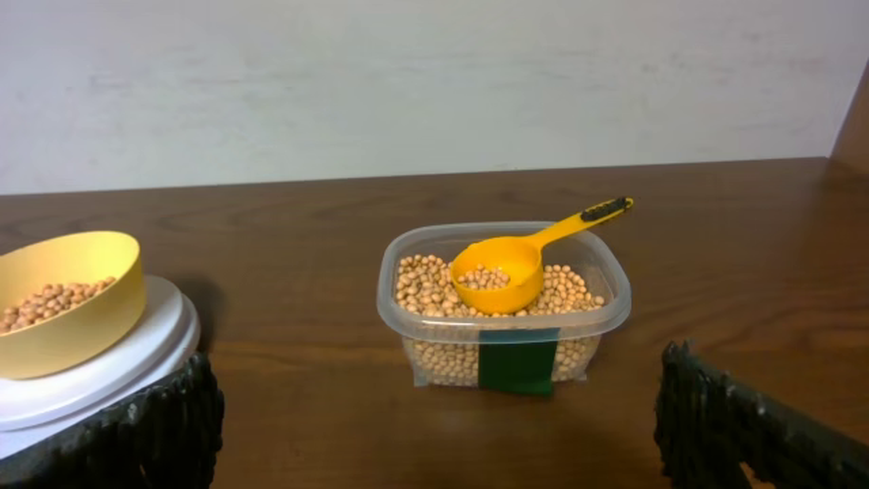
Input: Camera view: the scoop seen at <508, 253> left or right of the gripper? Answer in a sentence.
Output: Measured against the claw, the scoop seen at <508, 253> lies right.
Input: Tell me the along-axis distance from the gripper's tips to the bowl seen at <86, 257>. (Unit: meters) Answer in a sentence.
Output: Moving straight along its axis, the tool tip reaches the level of the bowl seen at <86, 257> after 0.223 meters.
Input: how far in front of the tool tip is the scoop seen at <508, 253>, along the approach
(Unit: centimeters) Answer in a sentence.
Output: Along the tool axis, the scoop seen at <508, 253> sits beyond the tool tip by 20.8 centimeters.
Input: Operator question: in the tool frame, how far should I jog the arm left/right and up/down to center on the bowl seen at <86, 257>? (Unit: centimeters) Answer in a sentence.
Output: Aligning the claw with the bowl seen at <86, 257> in the gripper's own frame takes 26.3 centimeters left and 7.7 centimeters down.
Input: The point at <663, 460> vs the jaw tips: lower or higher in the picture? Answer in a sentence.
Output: In the picture, the point at <663, 460> appears lower than the jaw tips.
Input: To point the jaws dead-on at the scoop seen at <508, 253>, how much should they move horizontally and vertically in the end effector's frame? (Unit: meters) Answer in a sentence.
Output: The sideways and vertical offset from the gripper's axis to the scoop seen at <508, 253> is 0.053 meters right and 0.065 meters down.
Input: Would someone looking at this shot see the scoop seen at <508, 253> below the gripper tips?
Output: No.
